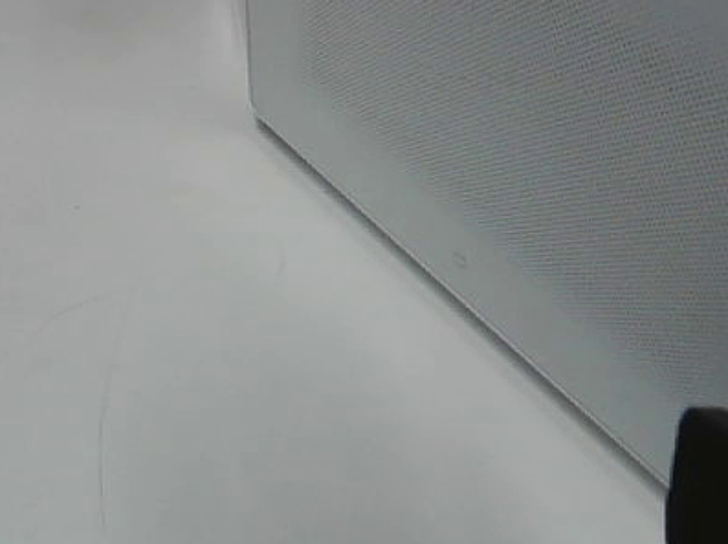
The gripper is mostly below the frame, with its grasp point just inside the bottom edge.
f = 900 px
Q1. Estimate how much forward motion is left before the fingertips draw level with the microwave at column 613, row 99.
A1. 8.1 inches

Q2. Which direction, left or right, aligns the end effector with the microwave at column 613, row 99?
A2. right

